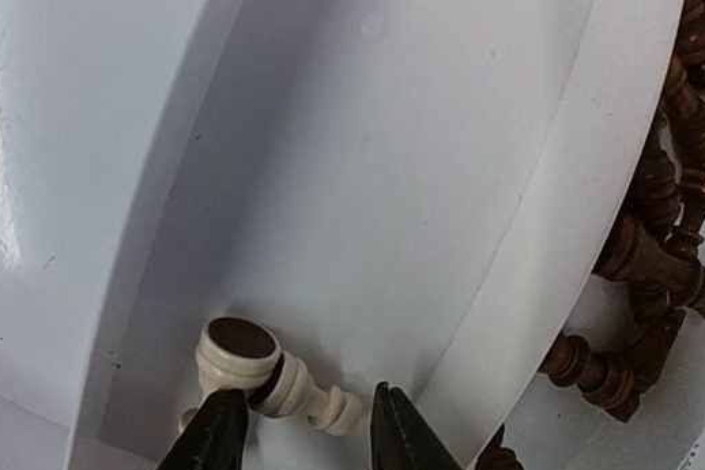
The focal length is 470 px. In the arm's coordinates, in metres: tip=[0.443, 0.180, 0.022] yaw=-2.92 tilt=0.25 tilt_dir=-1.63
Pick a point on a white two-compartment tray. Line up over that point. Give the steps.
White two-compartment tray: at (428, 32)
Spot straight below the gripper: (304, 403)
Error right in the image ~ 0.029 m
Error up in the image ~ 0.081 m
Image right, in the arm's axes = (cos(yaw), sin(yaw)) = (cos(-2.92), sin(-2.92)) = (-0.976, -0.220)
Image up, in the arm's axes = (-sin(yaw), cos(yaw)) = (0.220, -0.976)
Move = error right * image right + error up * image up = 0.029 * (-0.976, -0.220) + 0.081 * (0.220, -0.976) = (-0.010, -0.085) m
Target = tip + move = (0.443, 0.180) + (-0.010, -0.085) = (0.433, 0.095) m
Length of the move = sqrt((-0.010)**2 + (-0.085)**2) = 0.086 m
Lined up already (within 0.02 m)? 0.086 >= 0.02, so no
